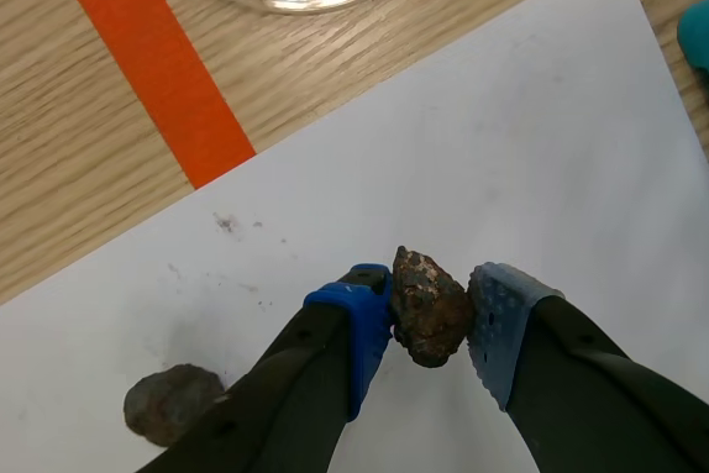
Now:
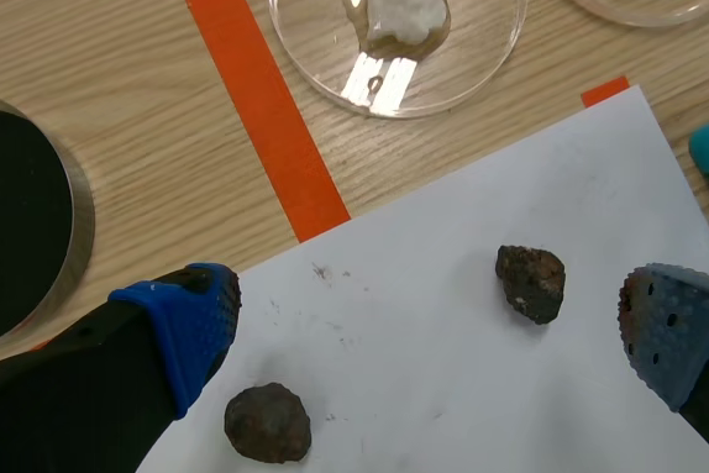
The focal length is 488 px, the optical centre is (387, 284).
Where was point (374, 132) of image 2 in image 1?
[276, 34]
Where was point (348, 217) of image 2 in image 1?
[253, 152]
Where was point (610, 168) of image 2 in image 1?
[579, 66]
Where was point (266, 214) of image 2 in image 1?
[146, 155]
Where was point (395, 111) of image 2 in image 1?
[302, 3]
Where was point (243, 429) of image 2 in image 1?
[145, 424]
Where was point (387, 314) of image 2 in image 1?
[312, 269]
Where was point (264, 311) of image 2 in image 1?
[162, 277]
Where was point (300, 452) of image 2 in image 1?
hidden
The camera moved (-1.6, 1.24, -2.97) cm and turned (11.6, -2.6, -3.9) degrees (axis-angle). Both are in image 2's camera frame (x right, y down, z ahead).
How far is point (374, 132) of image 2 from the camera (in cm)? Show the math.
Match in image 1: (276, 34)
Lens distortion: small
Without the rotation = (276, 34) rotated by (-11.6, 2.6, 3.9) degrees = (319, 144)
Parallax in x = 319 - 374 = -55 px
Pixels from centre = 319 - 387 = -68 px
Depth = (focal length * move right - pixels from centre * move ahead) / parallax = (488 * (-1.6) - (-68) * (-2.97)) / (-55) = (-780.8 - 201.96) / (-55) = -982.76 / (-55) = 17.9 cm
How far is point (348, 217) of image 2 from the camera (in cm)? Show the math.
Match in image 1: (253, 152)
Lens distortion: small
Without the rotation = (253, 152) rotated by (-11.6, 2.6, 3.9) degrees = (286, 247)
Parallax in x = 286 - 348 = -62 px
Pixels from centre = 286 - 387 = -101 px
Depth = (focal length * move right - pixels from centre * move ahead) / parallax = (488 * (-1.6) - (-101) * (-2.97)) / (-62) = (-780.8 - 299.97) / (-62) = -1080.77 / (-62) = 17.4 cm
